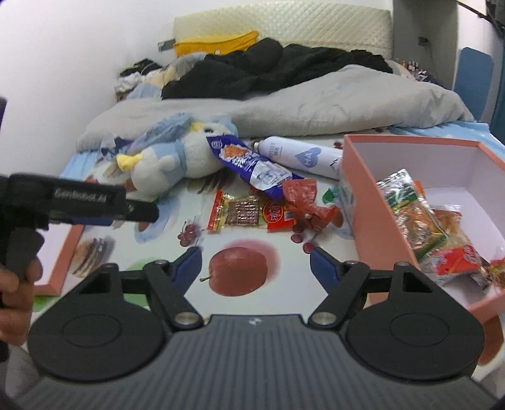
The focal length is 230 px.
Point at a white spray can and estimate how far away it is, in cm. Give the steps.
Location: (303, 155)
Edges: (294, 168), (300, 141)
Apparent size = sqrt((300 - 294)^2 + (168 - 141)^2) = 28 px
Physical size ≈ 5.6 cm
Distance = focal length * physical size / apparent size = 230 * 5.6 / 28 = 46.0 cm
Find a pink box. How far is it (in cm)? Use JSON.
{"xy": [357, 189], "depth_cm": 29.9}
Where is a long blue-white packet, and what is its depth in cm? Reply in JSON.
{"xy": [249, 164], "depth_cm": 41.3}
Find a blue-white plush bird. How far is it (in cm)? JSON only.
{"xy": [170, 161], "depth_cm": 40.2}
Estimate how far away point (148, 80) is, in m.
1.15
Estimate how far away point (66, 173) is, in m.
0.59
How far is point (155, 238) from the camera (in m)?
0.36
